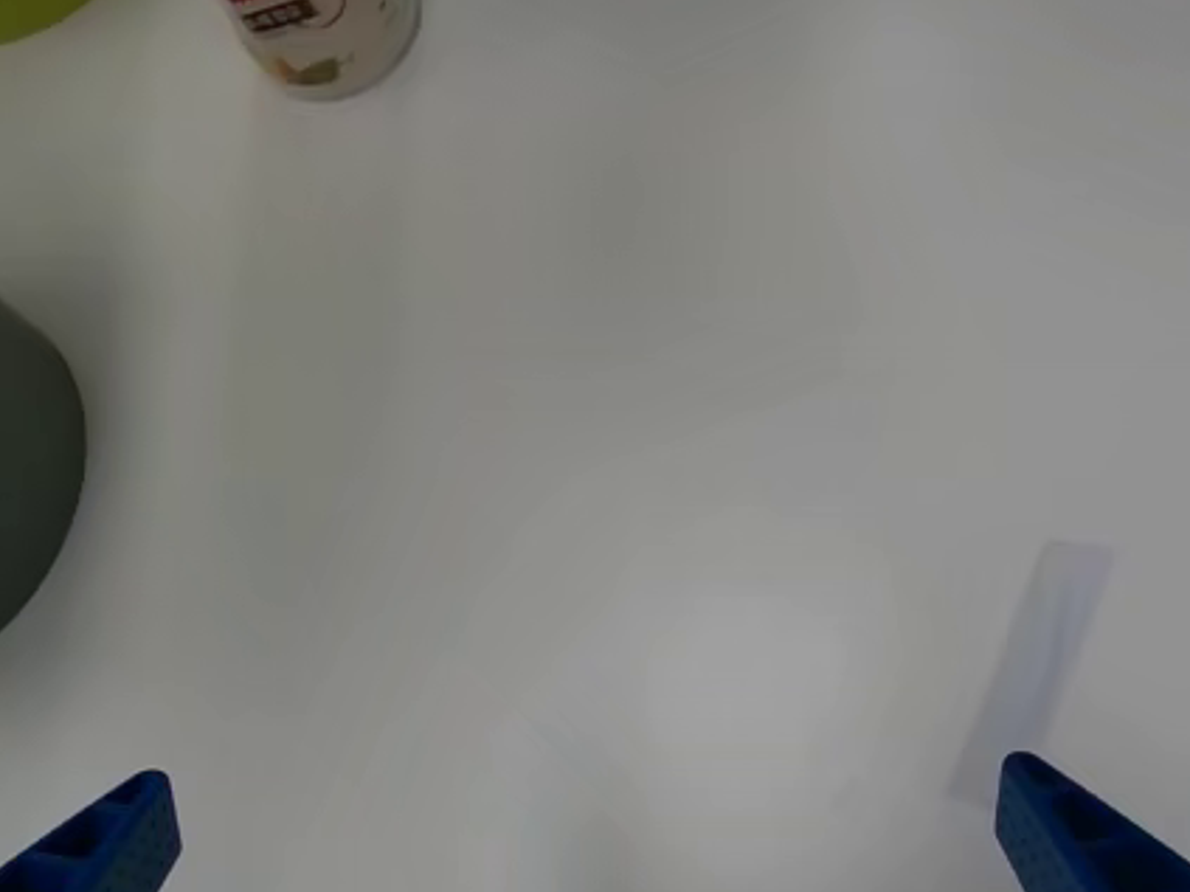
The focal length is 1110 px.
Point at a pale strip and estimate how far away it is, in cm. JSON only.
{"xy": [1036, 662], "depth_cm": 31.7}
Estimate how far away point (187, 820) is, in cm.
35.4
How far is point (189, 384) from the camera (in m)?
0.40
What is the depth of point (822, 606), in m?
0.34
